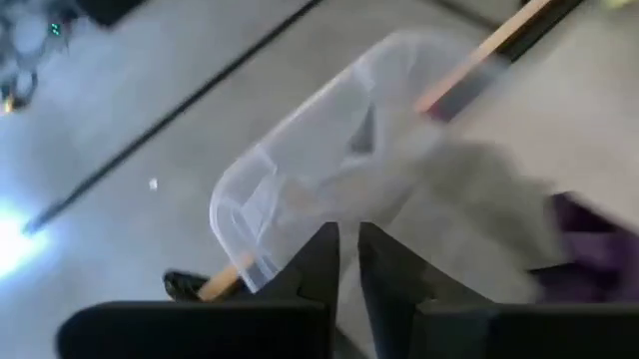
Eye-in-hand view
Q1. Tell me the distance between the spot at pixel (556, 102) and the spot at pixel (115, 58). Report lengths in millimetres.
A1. 2337 millimetres

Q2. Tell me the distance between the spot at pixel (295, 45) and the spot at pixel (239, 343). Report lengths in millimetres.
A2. 1777 millimetres

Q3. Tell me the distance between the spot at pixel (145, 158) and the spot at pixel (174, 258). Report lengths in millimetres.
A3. 573 millimetres

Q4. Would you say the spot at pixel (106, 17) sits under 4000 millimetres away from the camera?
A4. Yes

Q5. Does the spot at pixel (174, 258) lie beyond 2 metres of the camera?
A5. No

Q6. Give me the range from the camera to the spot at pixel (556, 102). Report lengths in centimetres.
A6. 33 centimetres

